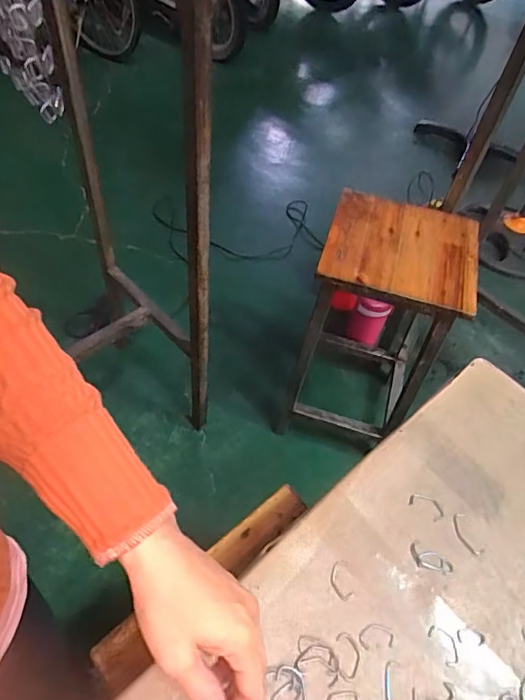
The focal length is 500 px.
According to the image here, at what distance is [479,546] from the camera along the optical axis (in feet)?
1.559

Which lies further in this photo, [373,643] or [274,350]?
[274,350]

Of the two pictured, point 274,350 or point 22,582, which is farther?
point 274,350

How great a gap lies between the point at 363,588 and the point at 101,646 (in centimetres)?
30.1

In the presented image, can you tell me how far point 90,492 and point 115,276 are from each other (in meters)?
1.097

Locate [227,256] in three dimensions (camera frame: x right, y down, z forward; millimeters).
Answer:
(-143, -379, 2019)

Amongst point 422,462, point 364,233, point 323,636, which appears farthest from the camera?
point 364,233

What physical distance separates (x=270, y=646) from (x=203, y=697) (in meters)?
0.113

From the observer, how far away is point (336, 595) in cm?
43.4

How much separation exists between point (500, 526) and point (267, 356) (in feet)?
3.924

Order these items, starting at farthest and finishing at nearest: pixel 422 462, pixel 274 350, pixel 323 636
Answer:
pixel 274 350 > pixel 422 462 > pixel 323 636

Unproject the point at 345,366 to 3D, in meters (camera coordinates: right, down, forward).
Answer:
(0.281, 0.054, 1.690)

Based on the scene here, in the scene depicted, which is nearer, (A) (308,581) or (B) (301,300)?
(A) (308,581)

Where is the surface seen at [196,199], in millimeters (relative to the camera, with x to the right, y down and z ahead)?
(-110, -250, 831)

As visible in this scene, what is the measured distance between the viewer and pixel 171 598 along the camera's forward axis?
29.1 cm

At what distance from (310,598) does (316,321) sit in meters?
0.701

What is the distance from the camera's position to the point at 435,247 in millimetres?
1067

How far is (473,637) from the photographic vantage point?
424 mm

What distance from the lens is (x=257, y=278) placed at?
1.941m

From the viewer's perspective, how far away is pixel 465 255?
1057 mm

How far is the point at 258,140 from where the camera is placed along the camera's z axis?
2743 millimetres

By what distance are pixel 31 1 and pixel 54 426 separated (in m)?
0.615

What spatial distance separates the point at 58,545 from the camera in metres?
1.185
